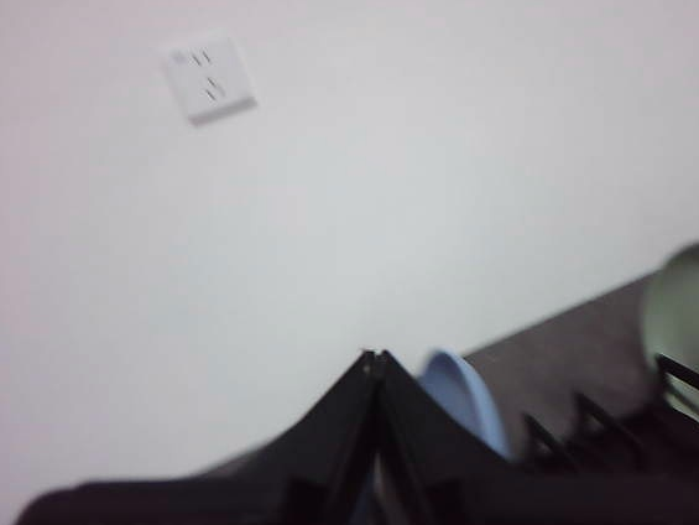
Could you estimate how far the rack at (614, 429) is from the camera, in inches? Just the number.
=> 20.7
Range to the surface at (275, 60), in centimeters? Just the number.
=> 72.8
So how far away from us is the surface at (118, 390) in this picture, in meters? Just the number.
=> 0.799
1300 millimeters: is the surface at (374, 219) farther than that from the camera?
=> no
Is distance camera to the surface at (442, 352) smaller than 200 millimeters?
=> no
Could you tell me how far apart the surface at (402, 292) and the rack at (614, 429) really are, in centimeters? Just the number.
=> 38.0
